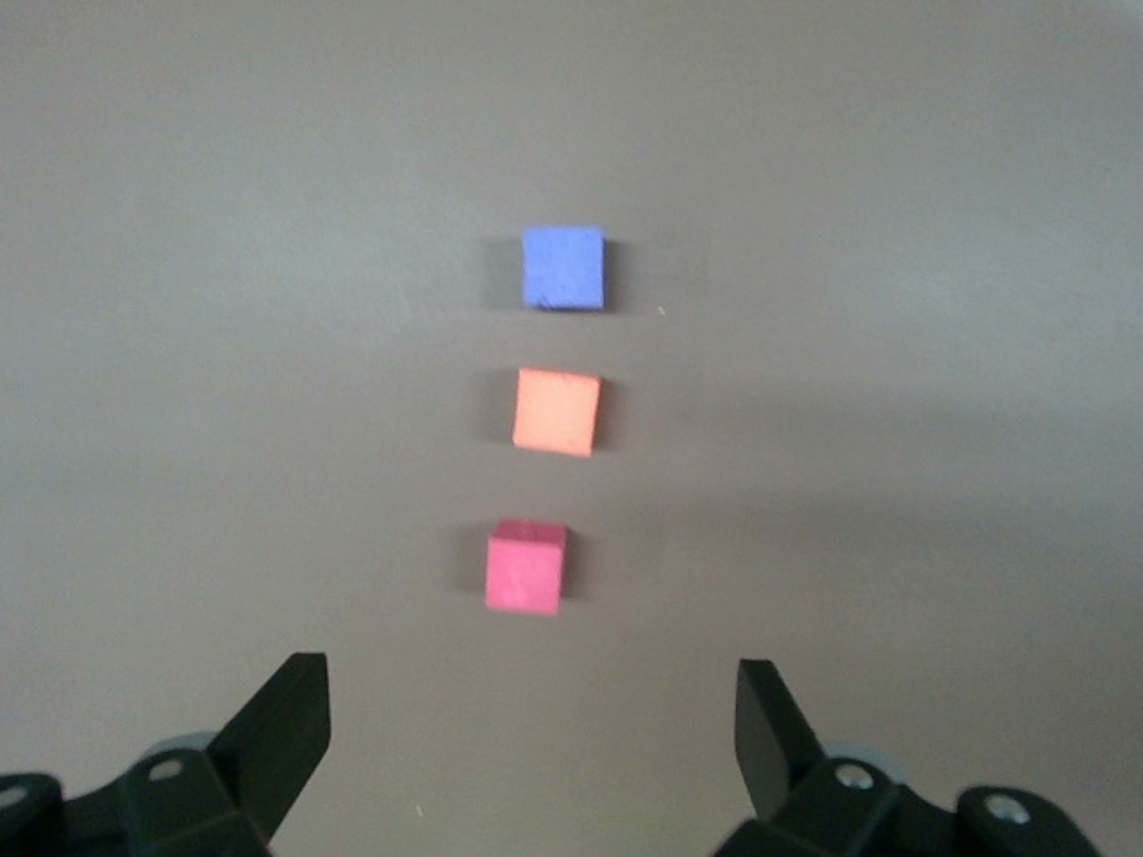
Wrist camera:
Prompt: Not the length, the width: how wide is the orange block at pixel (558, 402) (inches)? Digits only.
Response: 2.5

